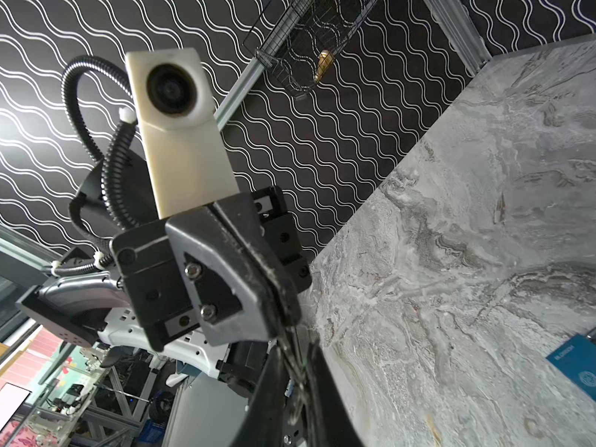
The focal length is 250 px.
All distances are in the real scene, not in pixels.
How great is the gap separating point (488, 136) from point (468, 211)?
15.5 centimetres

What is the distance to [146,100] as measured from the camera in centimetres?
11.2

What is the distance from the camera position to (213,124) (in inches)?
5.41

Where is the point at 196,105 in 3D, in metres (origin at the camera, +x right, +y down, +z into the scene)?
(-0.050, -0.055, 0.123)

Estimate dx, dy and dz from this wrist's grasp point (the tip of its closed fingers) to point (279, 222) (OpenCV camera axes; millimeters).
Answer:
(-11, -49, 71)

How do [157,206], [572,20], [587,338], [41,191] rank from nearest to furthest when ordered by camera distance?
[157,206] → [587,338] → [572,20] → [41,191]

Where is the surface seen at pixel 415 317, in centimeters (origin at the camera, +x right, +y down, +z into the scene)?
(17.0, 12.7, 36.8)

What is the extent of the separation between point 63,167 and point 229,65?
419 millimetres

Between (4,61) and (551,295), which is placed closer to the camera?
(551,295)

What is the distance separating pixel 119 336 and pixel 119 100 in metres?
0.44

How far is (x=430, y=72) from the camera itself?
623 millimetres

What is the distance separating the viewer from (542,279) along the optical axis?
279mm

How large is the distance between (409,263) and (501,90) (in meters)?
0.37

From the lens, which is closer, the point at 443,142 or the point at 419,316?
the point at 419,316

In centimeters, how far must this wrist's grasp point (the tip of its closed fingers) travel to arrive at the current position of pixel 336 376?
37.9

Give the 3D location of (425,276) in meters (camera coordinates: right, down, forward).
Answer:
(0.197, 0.077, 0.390)

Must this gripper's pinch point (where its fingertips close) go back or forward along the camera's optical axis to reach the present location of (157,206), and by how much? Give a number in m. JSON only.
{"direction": "forward", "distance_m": 0.044}

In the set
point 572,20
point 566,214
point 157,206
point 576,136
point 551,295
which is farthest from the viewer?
point 572,20

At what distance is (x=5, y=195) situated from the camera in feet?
1.78

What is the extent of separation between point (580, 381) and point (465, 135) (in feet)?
1.34

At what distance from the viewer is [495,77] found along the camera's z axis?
51.5cm

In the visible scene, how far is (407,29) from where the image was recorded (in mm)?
579

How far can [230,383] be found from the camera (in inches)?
15.66

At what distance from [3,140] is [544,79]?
102.9 centimetres

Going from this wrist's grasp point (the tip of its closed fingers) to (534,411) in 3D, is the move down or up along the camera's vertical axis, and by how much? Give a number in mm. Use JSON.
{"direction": "down", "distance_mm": 111}

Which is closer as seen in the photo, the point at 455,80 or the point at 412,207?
the point at 412,207

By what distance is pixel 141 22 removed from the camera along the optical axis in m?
0.48
